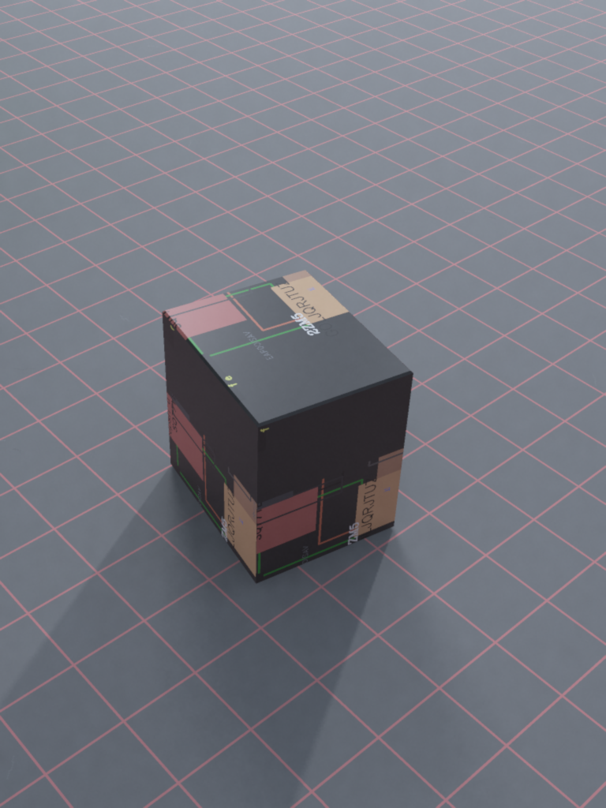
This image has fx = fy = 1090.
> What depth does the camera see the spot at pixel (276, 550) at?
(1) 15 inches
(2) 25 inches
(1)
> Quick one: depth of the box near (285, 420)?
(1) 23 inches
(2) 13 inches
(2)
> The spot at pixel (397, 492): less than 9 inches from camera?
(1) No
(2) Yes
(1)
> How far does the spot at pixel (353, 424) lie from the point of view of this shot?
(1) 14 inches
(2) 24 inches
(1)
